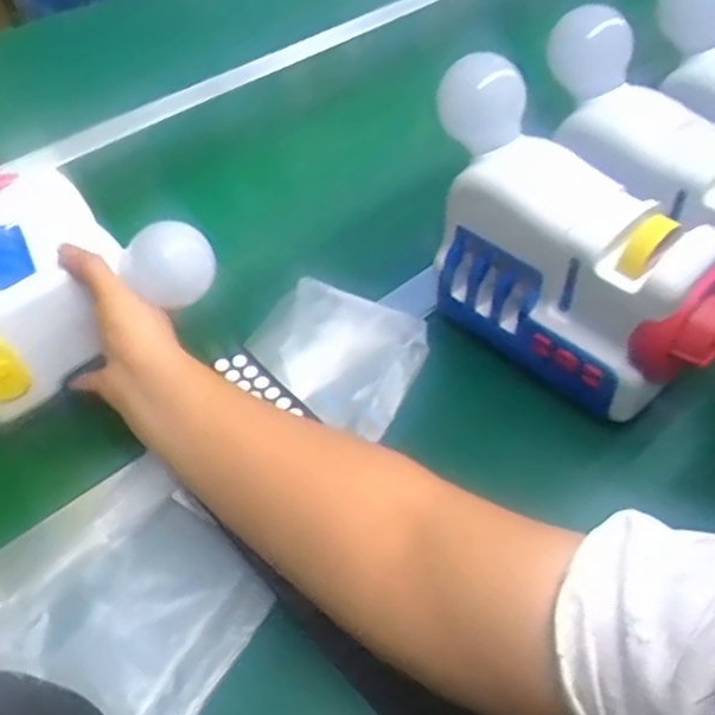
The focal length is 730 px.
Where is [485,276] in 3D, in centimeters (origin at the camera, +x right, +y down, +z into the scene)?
(9.5, -6.0, 54.4)

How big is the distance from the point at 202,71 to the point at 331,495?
114.6 centimetres

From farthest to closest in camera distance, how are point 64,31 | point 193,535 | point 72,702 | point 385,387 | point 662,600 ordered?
1. point 64,31
2. point 385,387
3. point 193,535
4. point 72,702
5. point 662,600

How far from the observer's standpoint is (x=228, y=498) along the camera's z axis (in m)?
0.40

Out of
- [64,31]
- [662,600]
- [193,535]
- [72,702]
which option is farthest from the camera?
[64,31]

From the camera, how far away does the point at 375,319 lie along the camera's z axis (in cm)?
57.6

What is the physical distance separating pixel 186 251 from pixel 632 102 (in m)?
0.34

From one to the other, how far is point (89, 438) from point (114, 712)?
0.715 ft

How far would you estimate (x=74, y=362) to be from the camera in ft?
1.67

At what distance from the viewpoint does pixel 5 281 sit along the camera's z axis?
1.581 ft

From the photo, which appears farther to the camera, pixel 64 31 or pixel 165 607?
pixel 64 31

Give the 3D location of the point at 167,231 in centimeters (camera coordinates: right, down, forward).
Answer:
(-13.1, -8.7, 50.5)

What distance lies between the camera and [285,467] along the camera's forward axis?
0.39 m

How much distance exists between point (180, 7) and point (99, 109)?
23.6 cm

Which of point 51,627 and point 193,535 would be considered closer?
point 51,627

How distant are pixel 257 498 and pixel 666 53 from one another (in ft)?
1.72

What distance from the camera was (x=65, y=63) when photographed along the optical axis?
1300 millimetres

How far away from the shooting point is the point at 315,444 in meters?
0.40

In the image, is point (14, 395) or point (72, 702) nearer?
point (72, 702)

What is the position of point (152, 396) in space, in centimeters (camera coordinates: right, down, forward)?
(-12.1, 2.3, 43.3)

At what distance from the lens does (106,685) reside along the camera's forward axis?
0.40 metres

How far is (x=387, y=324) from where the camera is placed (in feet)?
1.88

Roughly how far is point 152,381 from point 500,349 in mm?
255
